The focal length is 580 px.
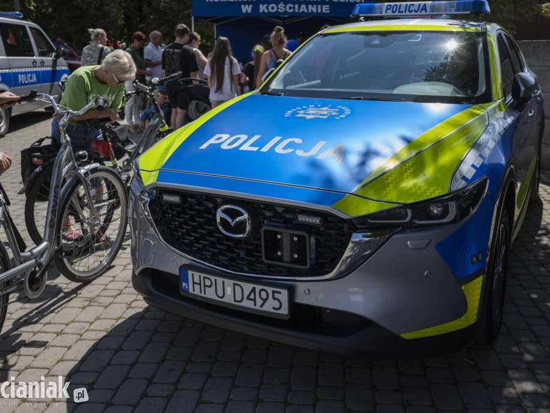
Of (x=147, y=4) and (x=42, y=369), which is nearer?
(x=42, y=369)

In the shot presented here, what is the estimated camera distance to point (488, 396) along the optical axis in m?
2.92

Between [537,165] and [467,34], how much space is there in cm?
189

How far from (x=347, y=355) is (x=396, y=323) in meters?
0.27

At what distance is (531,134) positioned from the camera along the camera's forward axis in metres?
4.40

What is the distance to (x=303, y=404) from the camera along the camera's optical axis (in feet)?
9.39

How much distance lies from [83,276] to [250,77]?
6535 mm

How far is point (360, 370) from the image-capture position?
317 centimetres

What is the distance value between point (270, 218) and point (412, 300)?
0.75 metres

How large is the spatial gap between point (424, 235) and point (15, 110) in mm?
11258

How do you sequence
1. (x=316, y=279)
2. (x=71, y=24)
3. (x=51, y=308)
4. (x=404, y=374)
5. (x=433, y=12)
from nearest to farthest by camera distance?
(x=316, y=279)
(x=404, y=374)
(x=51, y=308)
(x=433, y=12)
(x=71, y=24)

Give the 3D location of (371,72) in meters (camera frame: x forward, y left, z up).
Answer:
(3.99, -0.67, 0.92)

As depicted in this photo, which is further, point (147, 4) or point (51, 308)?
point (147, 4)

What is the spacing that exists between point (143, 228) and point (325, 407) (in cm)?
131

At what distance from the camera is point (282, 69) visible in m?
4.46

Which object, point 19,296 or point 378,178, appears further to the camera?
point 19,296

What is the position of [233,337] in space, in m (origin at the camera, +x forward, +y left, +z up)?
(3.52, 0.25, -0.80)

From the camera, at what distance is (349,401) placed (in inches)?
114

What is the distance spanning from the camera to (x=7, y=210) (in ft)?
10.7

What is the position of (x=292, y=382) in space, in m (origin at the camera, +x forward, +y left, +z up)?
(3.06, -0.09, -0.93)

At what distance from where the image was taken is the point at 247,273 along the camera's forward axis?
2.81 m

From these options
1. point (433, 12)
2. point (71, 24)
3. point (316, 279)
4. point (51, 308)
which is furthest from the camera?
point (71, 24)

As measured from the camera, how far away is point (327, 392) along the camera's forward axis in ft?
9.72
